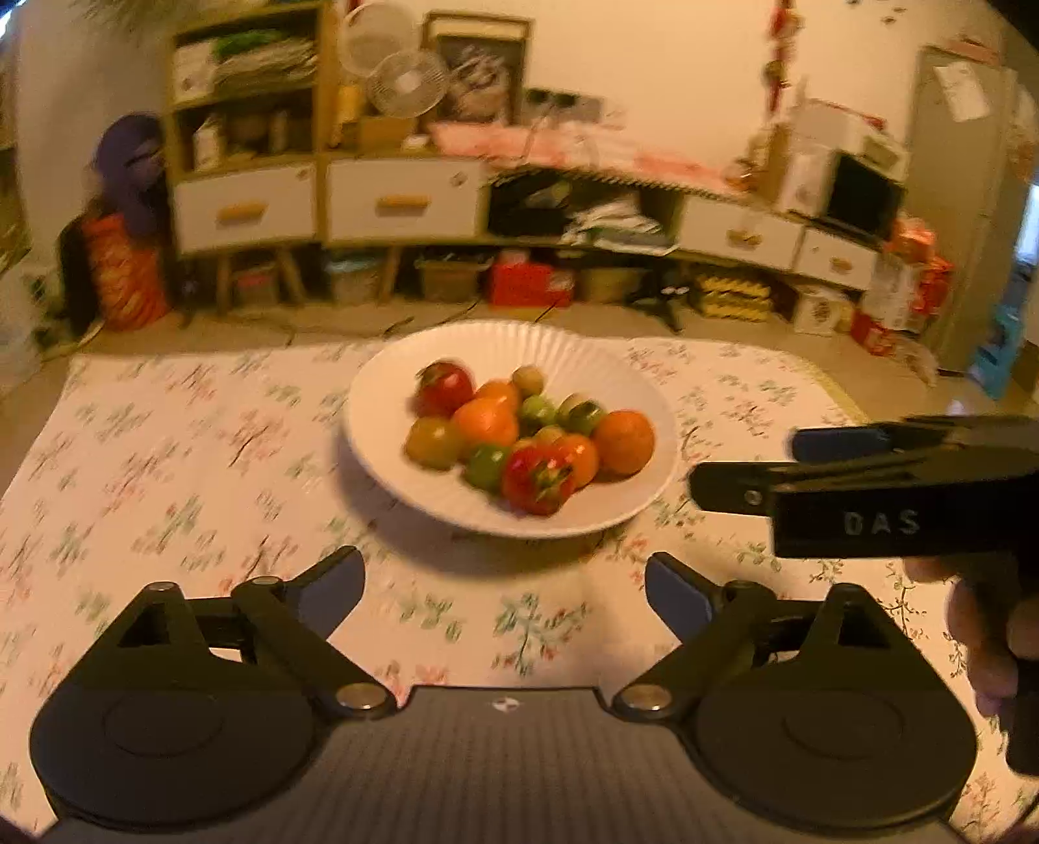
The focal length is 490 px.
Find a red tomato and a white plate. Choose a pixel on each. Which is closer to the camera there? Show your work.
Red tomato: at (539, 482), depth: about 23.2 cm
White plate: at (575, 364), depth: about 36.6 cm
Depths: 23.2 < 36.6
Closer: red tomato
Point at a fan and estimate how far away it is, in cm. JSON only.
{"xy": [409, 83], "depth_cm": 91.7}
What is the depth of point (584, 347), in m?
0.37
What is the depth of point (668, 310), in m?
1.26
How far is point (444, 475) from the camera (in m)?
0.28
